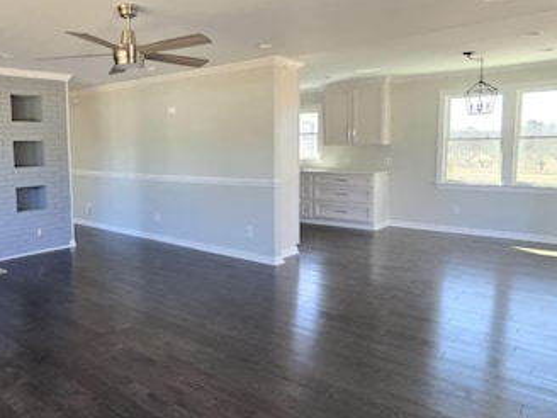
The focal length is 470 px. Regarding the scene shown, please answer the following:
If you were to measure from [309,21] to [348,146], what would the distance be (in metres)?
4.96

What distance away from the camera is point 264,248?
5.93 m

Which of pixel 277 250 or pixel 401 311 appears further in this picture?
pixel 277 250

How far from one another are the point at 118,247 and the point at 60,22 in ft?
12.2

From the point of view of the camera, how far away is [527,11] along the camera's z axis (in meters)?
3.94

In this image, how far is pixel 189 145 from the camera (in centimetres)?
637

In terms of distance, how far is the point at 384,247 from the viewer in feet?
22.7

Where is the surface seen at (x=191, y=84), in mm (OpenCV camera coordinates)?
(-1222, -1714, 6167)

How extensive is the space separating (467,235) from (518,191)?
0.92 m

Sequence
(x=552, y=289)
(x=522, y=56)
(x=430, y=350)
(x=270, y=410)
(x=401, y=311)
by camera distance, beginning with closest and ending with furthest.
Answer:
(x=270, y=410), (x=430, y=350), (x=401, y=311), (x=552, y=289), (x=522, y=56)

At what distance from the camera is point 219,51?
193 inches

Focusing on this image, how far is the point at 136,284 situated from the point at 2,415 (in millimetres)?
2415

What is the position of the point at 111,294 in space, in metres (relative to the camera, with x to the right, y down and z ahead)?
(-1.68, 0.85, 4.43)

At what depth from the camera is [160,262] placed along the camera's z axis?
5694 mm

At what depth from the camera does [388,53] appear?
5.74 m

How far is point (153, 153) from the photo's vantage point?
6.77 metres

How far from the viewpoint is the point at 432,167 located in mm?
8050

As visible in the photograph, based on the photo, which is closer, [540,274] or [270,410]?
[270,410]

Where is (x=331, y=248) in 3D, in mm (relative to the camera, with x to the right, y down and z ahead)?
(664, 531, 6714)

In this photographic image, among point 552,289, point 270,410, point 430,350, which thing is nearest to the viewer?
point 270,410

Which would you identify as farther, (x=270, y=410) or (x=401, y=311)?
(x=401, y=311)

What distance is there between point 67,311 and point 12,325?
480mm

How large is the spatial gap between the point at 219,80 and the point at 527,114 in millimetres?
4401
